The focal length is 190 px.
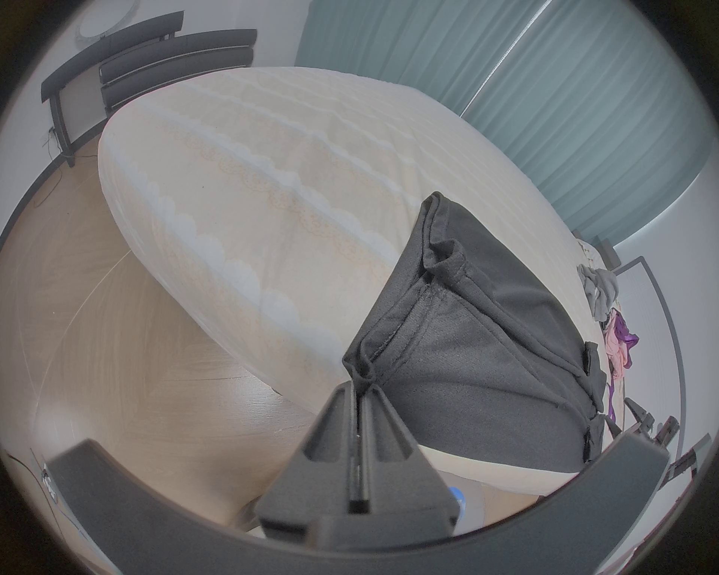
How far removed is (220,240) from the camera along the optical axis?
99 mm

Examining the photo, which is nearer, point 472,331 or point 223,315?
point 223,315

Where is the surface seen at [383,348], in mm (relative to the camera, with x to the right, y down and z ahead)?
(14, 34, 107)

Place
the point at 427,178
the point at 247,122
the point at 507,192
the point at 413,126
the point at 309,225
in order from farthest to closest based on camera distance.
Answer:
the point at 507,192, the point at 413,126, the point at 427,178, the point at 247,122, the point at 309,225

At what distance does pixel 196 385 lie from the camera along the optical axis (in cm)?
35.0

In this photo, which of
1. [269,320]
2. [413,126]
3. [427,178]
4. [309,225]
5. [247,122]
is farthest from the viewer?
[413,126]

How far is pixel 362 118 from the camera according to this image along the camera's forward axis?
0.234 m

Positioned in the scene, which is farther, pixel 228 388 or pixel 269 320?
pixel 228 388

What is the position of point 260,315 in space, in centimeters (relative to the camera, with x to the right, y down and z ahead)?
(-5.4, 1.5, 9.9)

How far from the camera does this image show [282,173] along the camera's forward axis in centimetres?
13.1

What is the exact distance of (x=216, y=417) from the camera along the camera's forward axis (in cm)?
34.0

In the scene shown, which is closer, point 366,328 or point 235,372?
point 366,328

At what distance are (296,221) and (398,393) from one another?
0.416 ft

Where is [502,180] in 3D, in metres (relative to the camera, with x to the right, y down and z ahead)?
(0.375, -0.282, 0.396)

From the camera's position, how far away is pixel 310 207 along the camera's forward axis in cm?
12.8

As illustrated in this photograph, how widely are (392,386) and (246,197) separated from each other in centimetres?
15.6

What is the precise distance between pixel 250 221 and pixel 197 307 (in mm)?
70

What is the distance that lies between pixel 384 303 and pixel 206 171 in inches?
6.42

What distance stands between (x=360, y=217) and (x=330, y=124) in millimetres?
156

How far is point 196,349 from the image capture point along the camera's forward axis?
15.17 inches

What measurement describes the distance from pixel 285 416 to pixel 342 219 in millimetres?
482

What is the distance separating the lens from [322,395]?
4.11 inches

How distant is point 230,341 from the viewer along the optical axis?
11.0 centimetres
